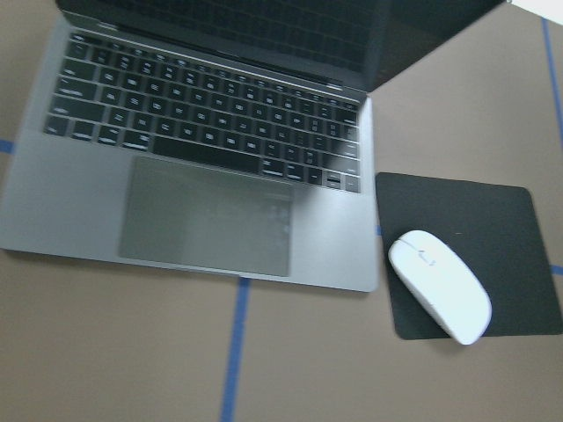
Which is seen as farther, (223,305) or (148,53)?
(148,53)

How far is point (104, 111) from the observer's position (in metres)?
0.339

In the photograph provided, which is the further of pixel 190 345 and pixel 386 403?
pixel 386 403

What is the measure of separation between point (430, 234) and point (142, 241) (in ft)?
0.857

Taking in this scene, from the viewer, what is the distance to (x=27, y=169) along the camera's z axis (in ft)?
1.007

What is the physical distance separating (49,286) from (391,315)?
28.1cm

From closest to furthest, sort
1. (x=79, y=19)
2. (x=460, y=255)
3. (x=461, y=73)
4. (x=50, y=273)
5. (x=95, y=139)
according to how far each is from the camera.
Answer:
(x=50, y=273) < (x=95, y=139) < (x=79, y=19) < (x=460, y=255) < (x=461, y=73)

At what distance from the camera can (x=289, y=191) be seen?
0.369 metres

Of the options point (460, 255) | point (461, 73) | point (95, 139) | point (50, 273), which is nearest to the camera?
point (50, 273)

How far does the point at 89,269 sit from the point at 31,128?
0.120 m

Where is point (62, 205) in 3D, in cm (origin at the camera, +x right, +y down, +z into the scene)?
(-16.5, -0.6, 30.7)

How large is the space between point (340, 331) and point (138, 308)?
0.550ft

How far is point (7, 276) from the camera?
28.5 centimetres

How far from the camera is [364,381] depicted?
1.132 ft

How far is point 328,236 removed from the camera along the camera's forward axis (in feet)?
1.208

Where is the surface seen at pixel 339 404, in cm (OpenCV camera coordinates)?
(4.8, 15.7, 33.2)

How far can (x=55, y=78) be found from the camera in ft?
1.101

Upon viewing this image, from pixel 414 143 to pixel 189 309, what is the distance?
0.294m

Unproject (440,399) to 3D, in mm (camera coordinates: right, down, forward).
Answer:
(141, 166, 362)

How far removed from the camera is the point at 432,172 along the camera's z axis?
441 millimetres

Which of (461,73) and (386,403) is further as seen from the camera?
(461,73)

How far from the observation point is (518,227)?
17.86 inches

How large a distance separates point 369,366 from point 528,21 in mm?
551
